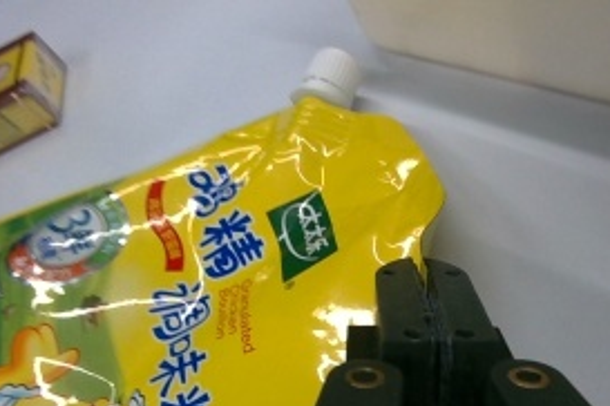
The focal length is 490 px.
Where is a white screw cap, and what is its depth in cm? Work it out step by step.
Position in the image: (334, 74)
Edges: (306, 72), (357, 90)
Size in the image = √((357 − 306)² + (90 − 72)²) = 54 px
Actual size ≈ 1.9 cm
Depth = focal length × actual size / size in the image = 490 × 1.9 / 54 = 17.2 cm
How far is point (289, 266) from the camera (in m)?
0.148
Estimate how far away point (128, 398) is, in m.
0.138
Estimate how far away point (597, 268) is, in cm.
12.8
